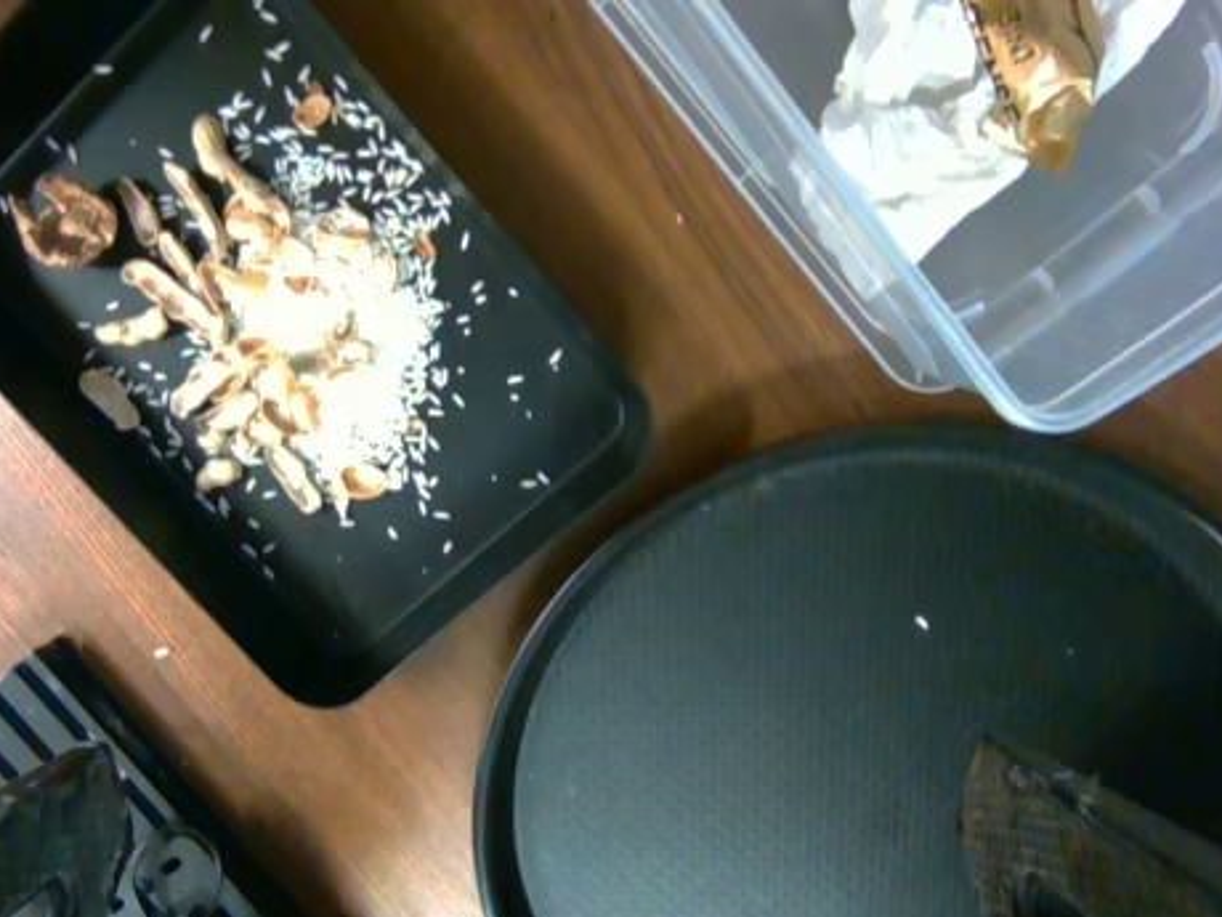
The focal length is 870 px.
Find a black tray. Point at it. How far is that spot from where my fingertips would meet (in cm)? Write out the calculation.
Where the fingertips would meet: at (543, 787), depth: about 9.5 cm
Black tray: at (328, 602), depth: about 38.0 cm
Forward = object depth - fingertip depth = 38.0 - 9.5 = 28.5 cm
Right of the fingertips: about -9.8 cm
Down from the fingertips: about 1.9 cm
Total distance = sqrt(forward^2 + right^2 + down^2) = sqrt(28.5^2 + (-9.8)^2 + 1.9^2) = 30.2 cm
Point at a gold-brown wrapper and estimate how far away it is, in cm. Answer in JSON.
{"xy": [1061, 65], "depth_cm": 28.1}
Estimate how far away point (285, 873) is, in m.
0.407
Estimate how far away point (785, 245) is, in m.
0.342
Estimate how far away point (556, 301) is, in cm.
34.5
